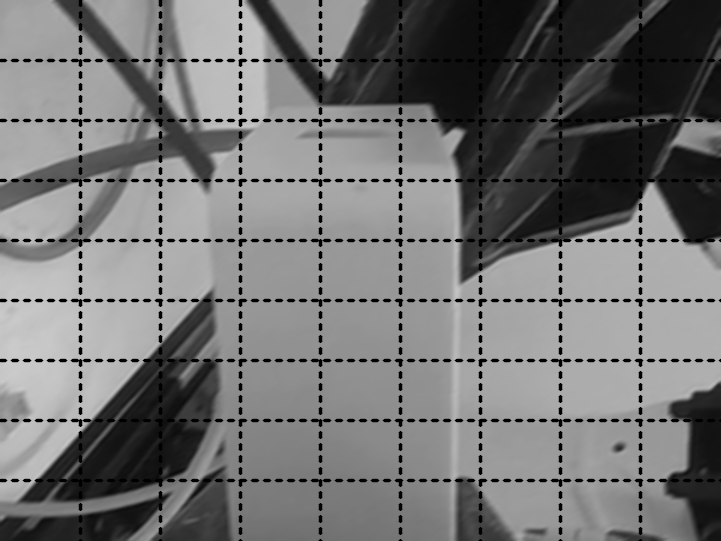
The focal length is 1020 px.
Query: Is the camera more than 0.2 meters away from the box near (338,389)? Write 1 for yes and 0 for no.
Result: 0
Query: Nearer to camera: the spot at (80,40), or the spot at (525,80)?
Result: The spot at (525,80) is closer.
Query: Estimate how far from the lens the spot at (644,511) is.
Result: Around 0.508 meters.
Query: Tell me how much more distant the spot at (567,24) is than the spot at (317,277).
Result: 0.089 meters, approximately.
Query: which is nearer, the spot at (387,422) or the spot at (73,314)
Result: The spot at (387,422), it seems.
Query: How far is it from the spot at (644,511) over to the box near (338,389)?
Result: It's about 0.455 meters.
